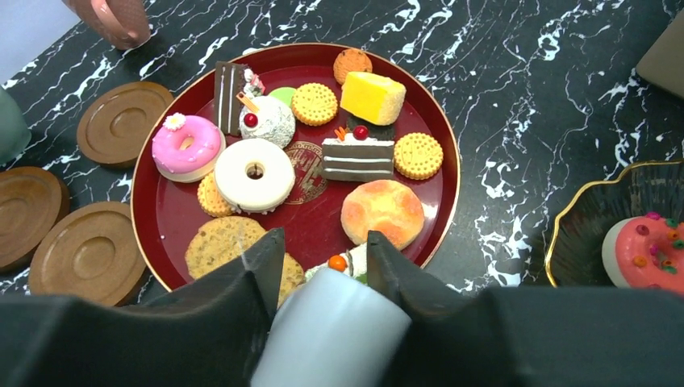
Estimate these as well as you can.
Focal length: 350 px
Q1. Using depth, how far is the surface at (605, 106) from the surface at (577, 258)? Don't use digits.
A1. seven inches

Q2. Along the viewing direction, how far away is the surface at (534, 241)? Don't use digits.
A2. twelve inches

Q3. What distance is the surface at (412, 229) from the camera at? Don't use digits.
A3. eleven inches

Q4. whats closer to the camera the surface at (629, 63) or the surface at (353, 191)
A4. the surface at (353, 191)

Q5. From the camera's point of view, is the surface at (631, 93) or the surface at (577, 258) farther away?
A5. the surface at (631, 93)

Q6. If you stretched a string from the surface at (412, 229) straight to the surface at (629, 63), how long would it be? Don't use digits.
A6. thirteen inches

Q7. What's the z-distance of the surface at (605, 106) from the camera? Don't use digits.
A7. fourteen inches

